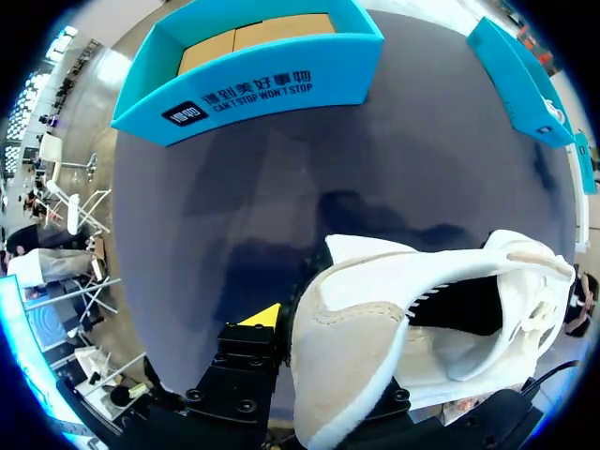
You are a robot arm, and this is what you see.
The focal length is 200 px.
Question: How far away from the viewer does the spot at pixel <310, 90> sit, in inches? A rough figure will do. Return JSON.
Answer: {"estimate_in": 8}

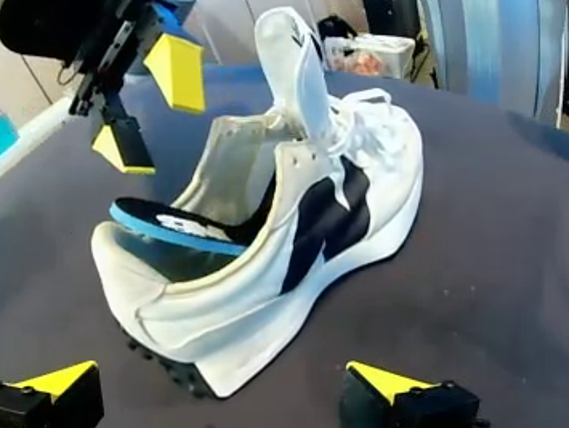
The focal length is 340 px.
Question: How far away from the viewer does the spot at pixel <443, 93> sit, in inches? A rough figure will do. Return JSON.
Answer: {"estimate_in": 16}

